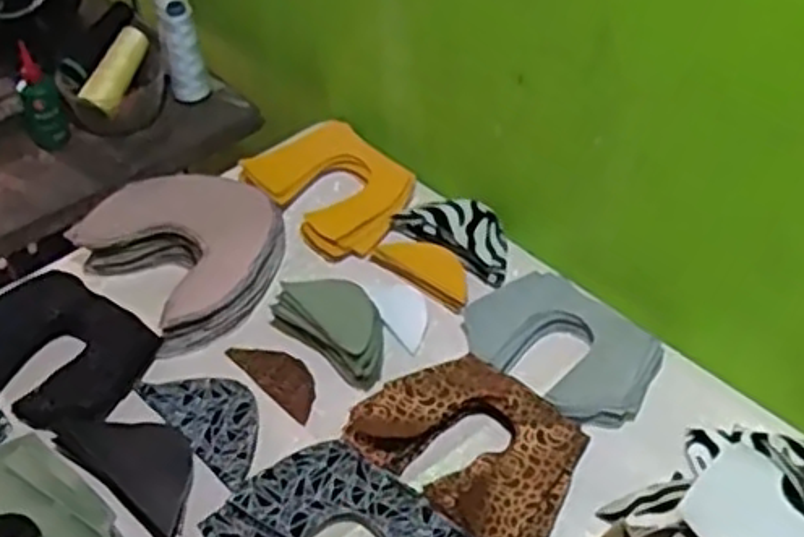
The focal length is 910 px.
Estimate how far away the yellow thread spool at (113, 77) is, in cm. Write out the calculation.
Edges: (144, 31), (90, 111)
Physical span ≈ 11.2 cm
Span in the image = √((144 - 90)² + (111 - 31)²) = 97 px
Depth = focal length · physical span / span in the image = 910 · 11.2 / 97 = 105.1 cm
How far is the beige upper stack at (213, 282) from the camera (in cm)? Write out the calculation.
Edges: (119, 189), (242, 321)
Physical span ≈ 17.2 cm
Span in the image = √((242 - 119)² + (321 - 189)²) = 180 px
Depth = focal length · physical span / span in the image = 910 · 17.2 / 180 = 87.0 cm
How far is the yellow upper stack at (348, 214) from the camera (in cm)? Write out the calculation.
Edges: (274, 145), (376, 246)
Physical span ≈ 14.7 cm
Span in the image = √((376 - 274)² + (246 - 145)²) = 144 px
Depth = focal length · physical span / span in the image = 910 · 14.7 / 144 = 92.9 cm
